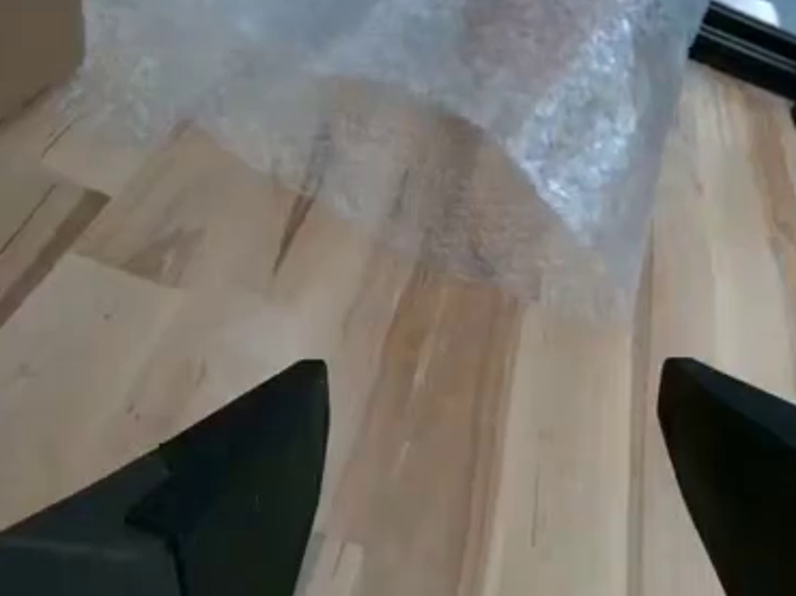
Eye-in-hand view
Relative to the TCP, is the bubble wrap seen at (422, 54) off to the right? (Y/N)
N
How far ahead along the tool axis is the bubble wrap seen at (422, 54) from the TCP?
The bubble wrap seen at (422, 54) is 32.7 cm ahead.
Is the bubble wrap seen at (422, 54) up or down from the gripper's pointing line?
To aim directly at the bubble wrap seen at (422, 54), the end effector must shift, in its own frame, up.
